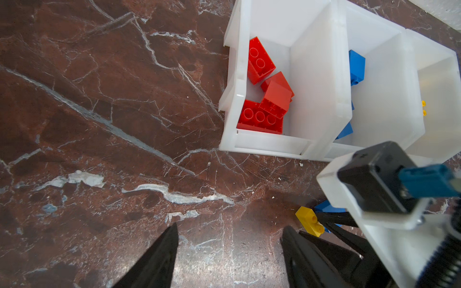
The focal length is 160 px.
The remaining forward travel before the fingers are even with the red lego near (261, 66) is 18 cm.
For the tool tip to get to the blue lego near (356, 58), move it 20 cm right, 9 cm up and 22 cm forward.
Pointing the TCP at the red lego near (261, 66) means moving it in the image up.
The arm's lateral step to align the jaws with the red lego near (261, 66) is 4 cm right.
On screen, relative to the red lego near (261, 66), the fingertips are lower.
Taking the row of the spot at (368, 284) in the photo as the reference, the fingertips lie above it.
